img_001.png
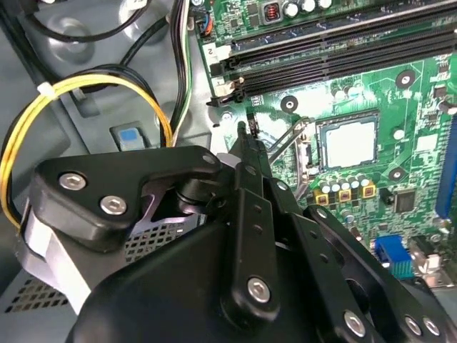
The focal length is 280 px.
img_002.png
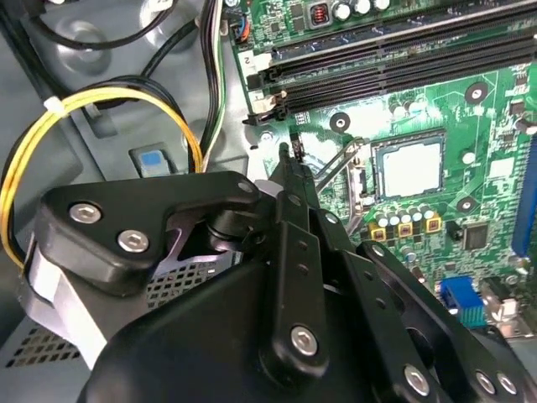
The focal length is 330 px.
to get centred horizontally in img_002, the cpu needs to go left.
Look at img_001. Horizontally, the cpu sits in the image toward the right.
